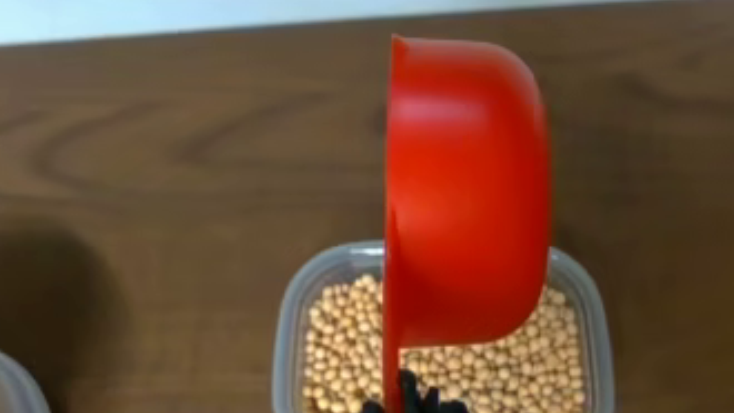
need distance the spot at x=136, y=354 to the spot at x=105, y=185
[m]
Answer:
Around 0.123 meters, point to point.
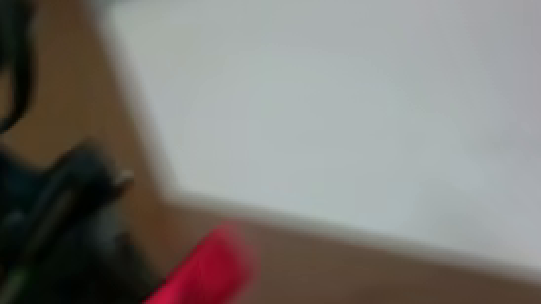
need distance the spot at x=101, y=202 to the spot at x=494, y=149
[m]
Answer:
Around 0.463 meters, point to point.
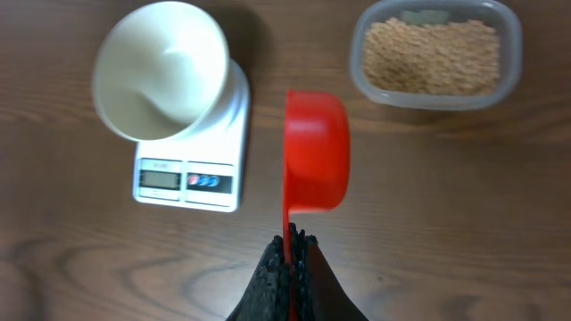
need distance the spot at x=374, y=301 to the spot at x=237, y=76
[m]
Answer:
Around 0.326 meters, point to point.
